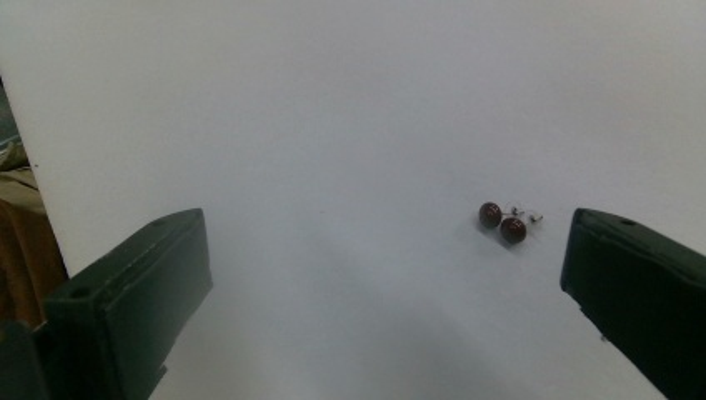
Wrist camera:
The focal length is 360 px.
In this image, the depth of pixel [265, 275] is roughly 6.1 in.
Comparing how far pixel [490, 352] and pixel [636, 89] are from the camera, the farther is pixel [636, 89].
The distance from the camera to pixel [265, 219] is 6.7 in.
Of pixel [548, 109] and pixel [392, 22], nearest the camera position is pixel [548, 109].
The picture puts pixel [208, 332] at a depth of 5.7 in.
